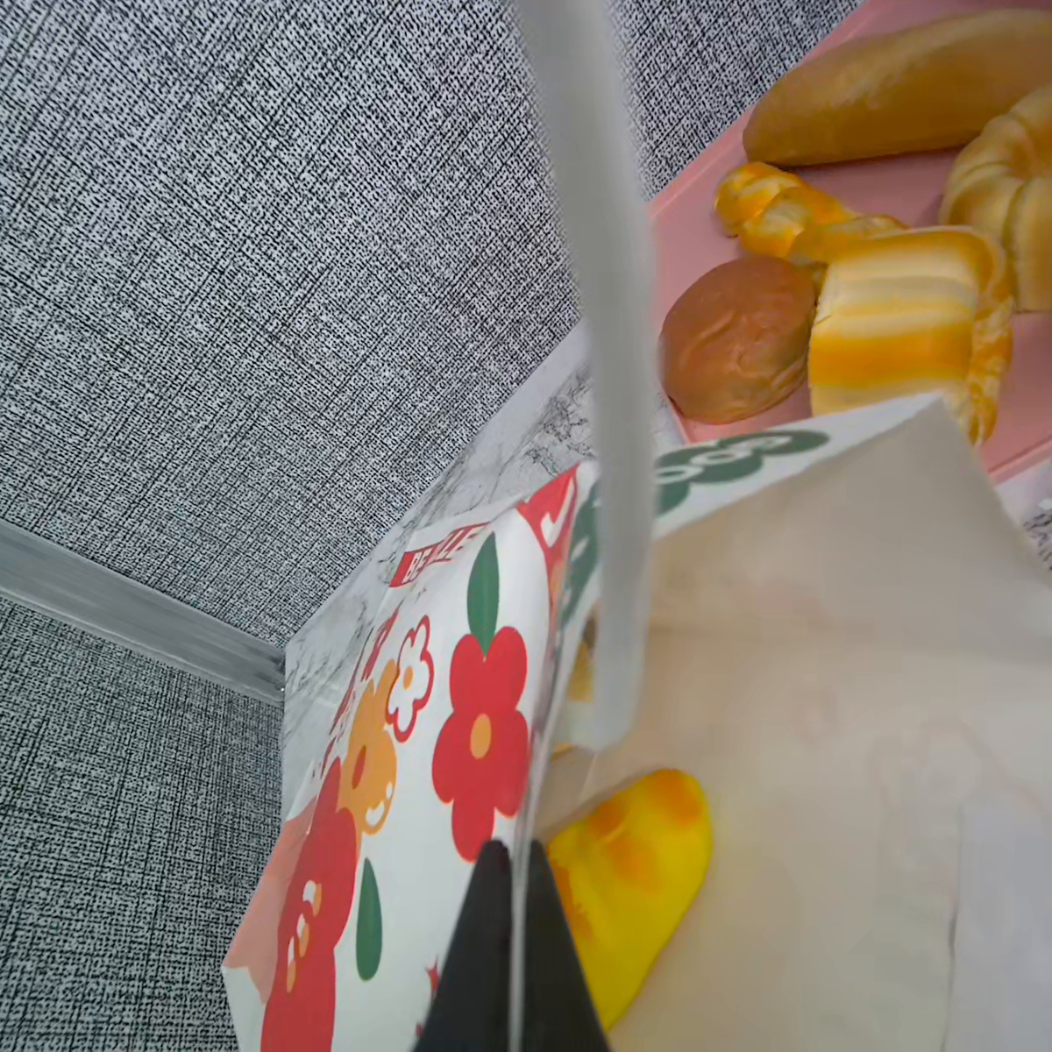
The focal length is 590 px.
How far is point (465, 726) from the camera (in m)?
0.117
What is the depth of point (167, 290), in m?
0.468
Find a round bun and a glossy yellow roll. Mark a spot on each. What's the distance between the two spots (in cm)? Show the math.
Round bun: pixel (735, 326), depth ≈ 31.4 cm
Glossy yellow roll: pixel (911, 330), depth ≈ 20.7 cm
Gap across the image ≈ 4.3 cm
Depth gap = 31.4 - 20.7 = 10.7 cm
Distance = √(gap across the image² + depth gap²) = √(4.3² + 10.7²) = 11.5 cm
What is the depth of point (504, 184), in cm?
49.6
